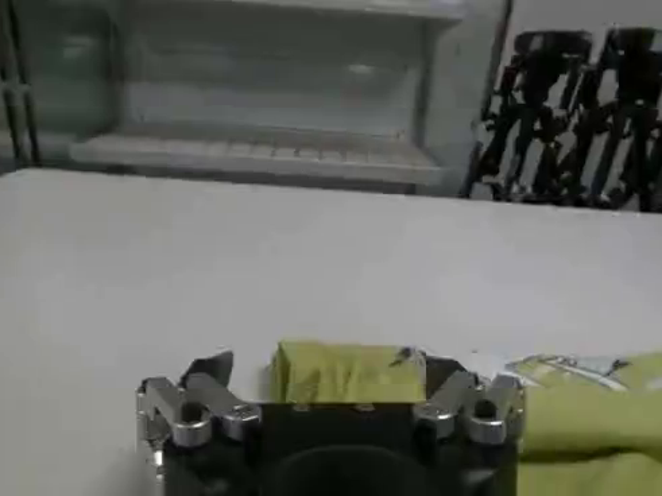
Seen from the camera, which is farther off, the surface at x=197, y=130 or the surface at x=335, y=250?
It's the surface at x=197, y=130.
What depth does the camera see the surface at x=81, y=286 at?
Its depth is about 1.1 feet.
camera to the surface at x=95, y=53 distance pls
Looks like 3.8 feet.
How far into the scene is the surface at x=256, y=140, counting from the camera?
The depth is 4.0 feet.
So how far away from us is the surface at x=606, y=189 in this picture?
The surface at x=606, y=189 sits about 4.6 feet away.
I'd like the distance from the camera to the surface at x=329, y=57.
Roughly 4.3 feet.
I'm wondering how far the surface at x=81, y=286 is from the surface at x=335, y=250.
Close to 0.7 feet.
